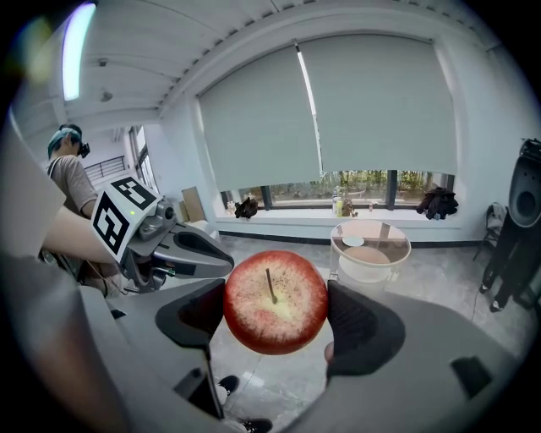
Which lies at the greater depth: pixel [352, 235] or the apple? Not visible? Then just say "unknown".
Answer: Pixel [352, 235] is deeper.
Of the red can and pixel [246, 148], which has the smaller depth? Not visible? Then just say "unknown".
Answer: unknown
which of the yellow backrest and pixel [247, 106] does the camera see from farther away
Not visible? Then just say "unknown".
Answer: unknown
